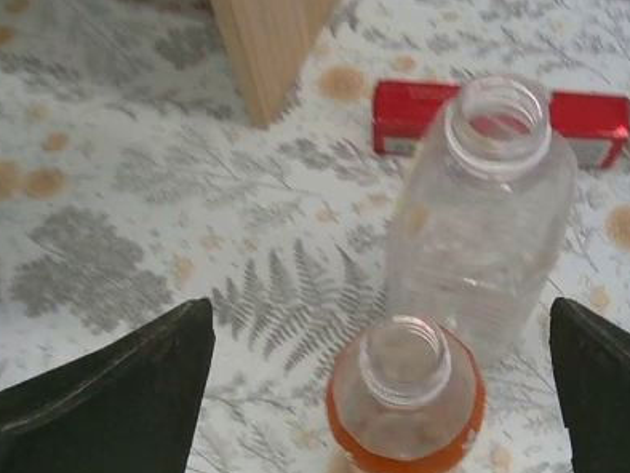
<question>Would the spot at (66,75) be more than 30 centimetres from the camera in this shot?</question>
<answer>yes</answer>
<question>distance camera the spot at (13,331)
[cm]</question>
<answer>about 46.2 centimetres</answer>
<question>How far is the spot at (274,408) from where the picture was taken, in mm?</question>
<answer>about 415 millimetres</answer>
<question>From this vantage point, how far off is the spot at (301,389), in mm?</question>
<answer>about 419 millimetres</answer>
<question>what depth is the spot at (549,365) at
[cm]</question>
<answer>about 40.6 centimetres</answer>
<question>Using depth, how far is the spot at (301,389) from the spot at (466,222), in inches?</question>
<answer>about 8.2 inches</answer>
